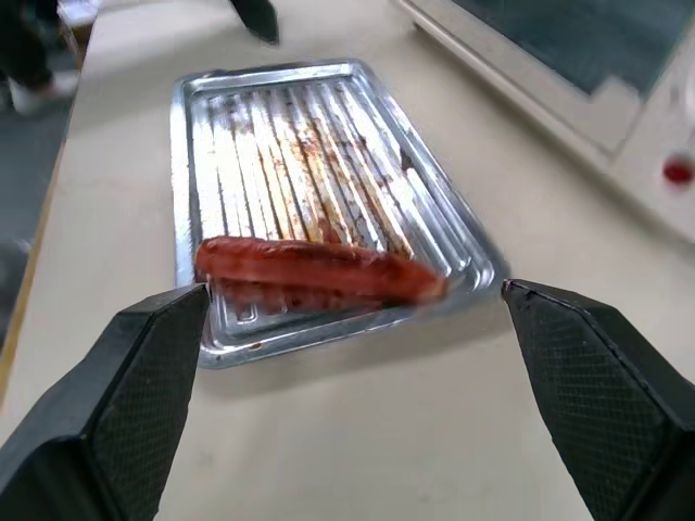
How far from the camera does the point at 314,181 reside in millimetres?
252

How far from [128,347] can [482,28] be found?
0.295 metres

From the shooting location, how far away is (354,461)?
155 millimetres

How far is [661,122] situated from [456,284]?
0.380 feet

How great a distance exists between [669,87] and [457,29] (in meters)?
0.158

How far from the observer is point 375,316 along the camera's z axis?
182 millimetres

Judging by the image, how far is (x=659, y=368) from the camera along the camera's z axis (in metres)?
0.062

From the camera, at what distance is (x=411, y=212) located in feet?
0.762

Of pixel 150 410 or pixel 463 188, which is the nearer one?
pixel 150 410

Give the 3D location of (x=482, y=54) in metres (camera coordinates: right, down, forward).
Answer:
(0.093, -0.136, 0.282)

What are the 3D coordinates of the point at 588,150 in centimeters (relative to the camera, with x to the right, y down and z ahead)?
(13.3, -6.0, 23.0)

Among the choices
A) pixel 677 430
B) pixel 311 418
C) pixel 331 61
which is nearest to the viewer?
pixel 677 430

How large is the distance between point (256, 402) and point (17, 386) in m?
0.095

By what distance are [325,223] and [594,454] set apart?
17.6cm

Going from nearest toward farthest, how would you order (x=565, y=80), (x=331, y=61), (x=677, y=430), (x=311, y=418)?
(x=677, y=430), (x=311, y=418), (x=565, y=80), (x=331, y=61)

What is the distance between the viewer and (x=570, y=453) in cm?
7.4

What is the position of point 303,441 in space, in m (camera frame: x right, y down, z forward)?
(-0.014, 0.068, 0.160)

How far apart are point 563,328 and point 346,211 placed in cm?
16.7

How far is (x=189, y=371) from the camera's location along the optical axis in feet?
0.285

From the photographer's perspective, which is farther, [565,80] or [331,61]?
[331,61]

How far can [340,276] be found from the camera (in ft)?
0.574

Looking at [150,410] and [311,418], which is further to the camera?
[311,418]

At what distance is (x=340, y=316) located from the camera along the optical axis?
18.1 centimetres
